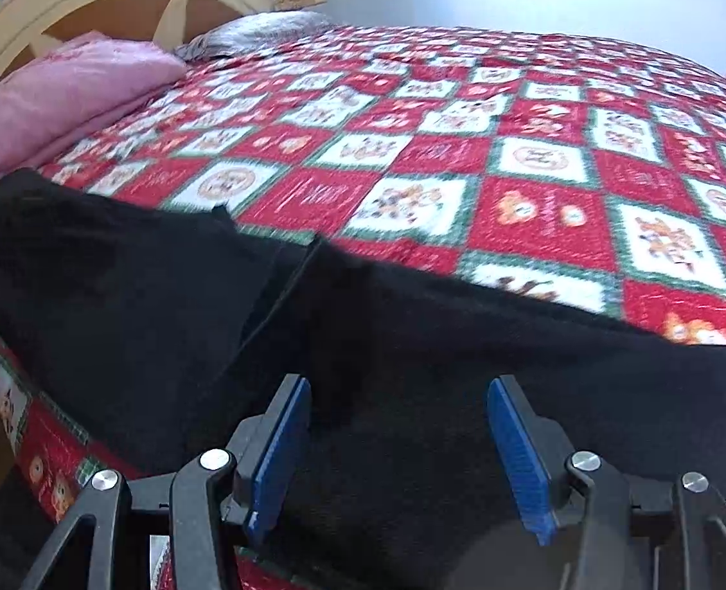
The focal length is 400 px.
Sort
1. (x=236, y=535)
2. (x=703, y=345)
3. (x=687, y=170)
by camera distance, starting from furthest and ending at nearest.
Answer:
1. (x=687, y=170)
2. (x=703, y=345)
3. (x=236, y=535)

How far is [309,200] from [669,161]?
36.3 cm

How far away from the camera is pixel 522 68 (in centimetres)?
58.1

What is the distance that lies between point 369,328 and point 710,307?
19.6 centimetres

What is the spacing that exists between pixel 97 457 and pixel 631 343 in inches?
11.23

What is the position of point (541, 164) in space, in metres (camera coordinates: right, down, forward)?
(0.150, -0.110, 0.297)

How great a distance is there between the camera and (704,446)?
4.00 inches

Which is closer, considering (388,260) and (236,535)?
(236,535)

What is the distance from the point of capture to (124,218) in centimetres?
28.2

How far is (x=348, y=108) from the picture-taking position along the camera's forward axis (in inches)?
18.41

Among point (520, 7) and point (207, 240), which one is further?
point (520, 7)

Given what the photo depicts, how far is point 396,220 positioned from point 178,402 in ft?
0.576

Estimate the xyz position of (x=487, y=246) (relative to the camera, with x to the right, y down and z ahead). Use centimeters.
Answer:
(7.4, -2.9, 22.5)

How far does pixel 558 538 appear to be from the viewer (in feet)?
0.190

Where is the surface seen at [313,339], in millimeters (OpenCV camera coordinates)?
(-22, 19, 172)

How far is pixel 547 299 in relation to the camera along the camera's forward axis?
0.619 feet

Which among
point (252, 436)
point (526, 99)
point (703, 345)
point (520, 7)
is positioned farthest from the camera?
point (520, 7)

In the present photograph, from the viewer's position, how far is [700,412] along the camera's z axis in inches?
4.38

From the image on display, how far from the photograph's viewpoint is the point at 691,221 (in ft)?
0.727

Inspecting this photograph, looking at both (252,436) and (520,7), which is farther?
(520,7)

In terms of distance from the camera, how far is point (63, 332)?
212mm

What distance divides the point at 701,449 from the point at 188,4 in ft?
5.653

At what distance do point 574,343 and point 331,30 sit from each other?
158.1 centimetres
